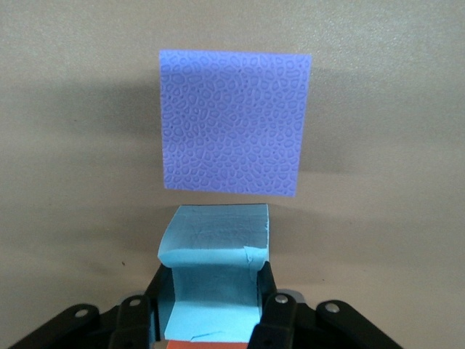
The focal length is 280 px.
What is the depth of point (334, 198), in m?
0.19
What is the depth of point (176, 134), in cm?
18.4
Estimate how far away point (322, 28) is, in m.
0.16
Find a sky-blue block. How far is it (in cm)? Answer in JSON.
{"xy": [213, 246], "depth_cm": 14.9}
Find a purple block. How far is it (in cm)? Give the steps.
Location: (233, 105)
Edge pixels: (162, 120), (303, 125)
Span in pixels = √((303 - 162)² + (125 - 120)²) = 141 px
True span ≈ 9.0 cm
Depth = focal length · true span / span in pixels = 280 · 9.0 / 141 = 17.9 cm
